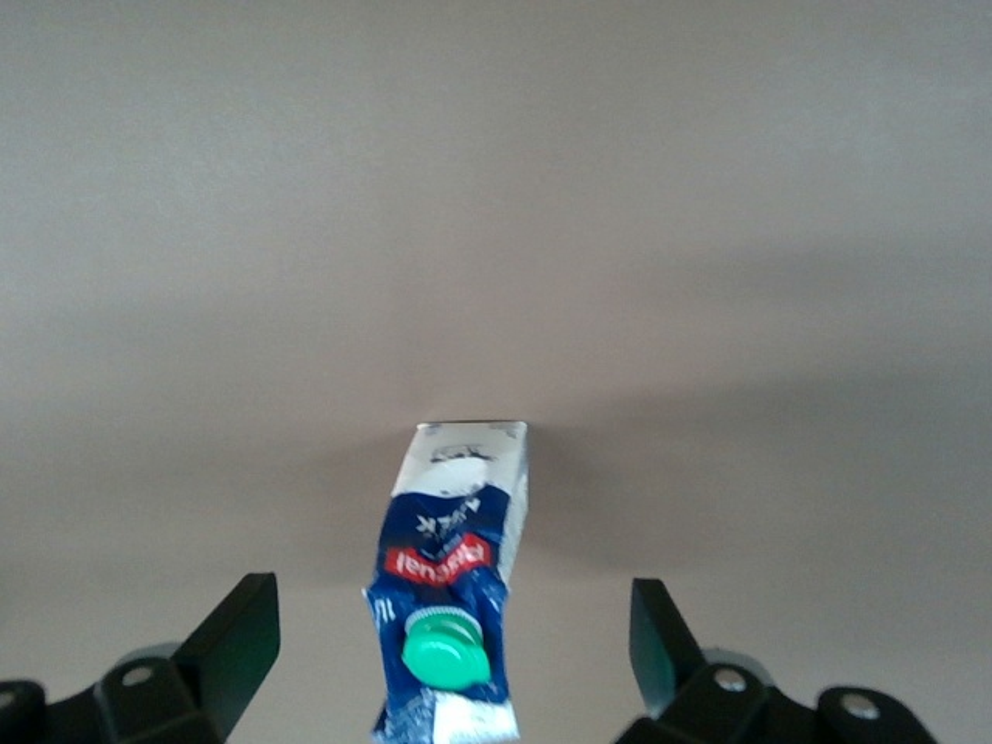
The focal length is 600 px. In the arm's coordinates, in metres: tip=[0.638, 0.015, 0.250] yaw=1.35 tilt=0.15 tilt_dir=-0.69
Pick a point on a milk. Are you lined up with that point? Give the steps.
Milk: pixel (450, 614)
Where the gripper would land: (505, 370)
Gap right in the image ≈ -0.013 m
Gap up in the image ≈ -0.054 m
Image right, in the arm's axes = (cos(yaw), sin(yaw)) = (cos(1.35), sin(1.35)) = (0.219, 0.976)
Image up, in the arm's axes = (-sin(yaw), cos(yaw)) = (-0.976, 0.219)
Move = gap right · image right + gap up · image up = -0.013 · (0.219, 0.976) + (-0.054) · (-0.976, 0.219) = (0.050, -0.025) m
Target = tip + move = (0.638, 0.015) + (0.050, -0.025) = (0.688, -0.010) m
Distance to move = √(0.050² + (-0.025)²) = 0.056 m
Lined up (within 0.02 m)? 0.056 ≥ 0.02, so no
